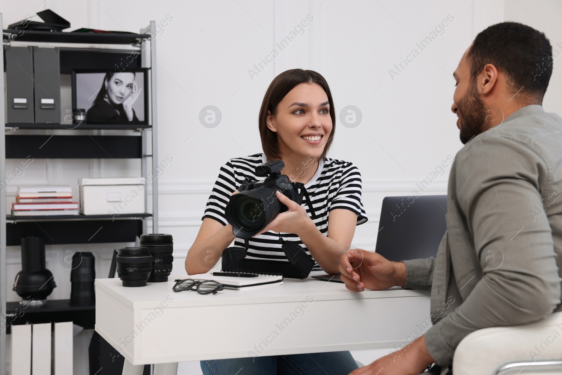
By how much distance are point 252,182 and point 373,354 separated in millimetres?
2287

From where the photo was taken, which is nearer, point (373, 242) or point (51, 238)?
point (51, 238)

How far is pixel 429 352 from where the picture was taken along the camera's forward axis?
927 mm

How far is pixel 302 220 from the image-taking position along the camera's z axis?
1260 mm

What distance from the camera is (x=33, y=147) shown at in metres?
2.65

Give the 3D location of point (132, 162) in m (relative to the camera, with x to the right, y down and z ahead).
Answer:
(-0.80, -0.14, 2.85)

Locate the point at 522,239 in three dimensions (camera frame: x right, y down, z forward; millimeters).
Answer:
(373, 80, 808)

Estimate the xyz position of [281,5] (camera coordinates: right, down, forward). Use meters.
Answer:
(0.01, -1.06, 3.05)

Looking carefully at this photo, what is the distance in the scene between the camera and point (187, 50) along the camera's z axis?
9.54 feet

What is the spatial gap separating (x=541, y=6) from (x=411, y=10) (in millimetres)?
820

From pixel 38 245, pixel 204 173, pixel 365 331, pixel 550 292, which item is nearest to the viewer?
pixel 550 292

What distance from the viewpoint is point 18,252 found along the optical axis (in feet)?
8.74

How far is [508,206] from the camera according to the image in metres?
0.81

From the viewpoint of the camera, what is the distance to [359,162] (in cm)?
320

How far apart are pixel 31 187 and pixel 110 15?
3.30ft

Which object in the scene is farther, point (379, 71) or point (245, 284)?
point (379, 71)

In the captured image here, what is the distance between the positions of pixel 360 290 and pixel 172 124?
6.59 feet

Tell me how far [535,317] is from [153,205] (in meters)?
2.07

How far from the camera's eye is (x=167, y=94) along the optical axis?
2883 mm

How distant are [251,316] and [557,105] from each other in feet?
9.50

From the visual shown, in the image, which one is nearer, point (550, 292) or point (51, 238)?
point (550, 292)

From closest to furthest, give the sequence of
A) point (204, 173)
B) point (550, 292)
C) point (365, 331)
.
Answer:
point (550, 292) < point (365, 331) < point (204, 173)

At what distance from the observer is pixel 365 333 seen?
1.12 meters
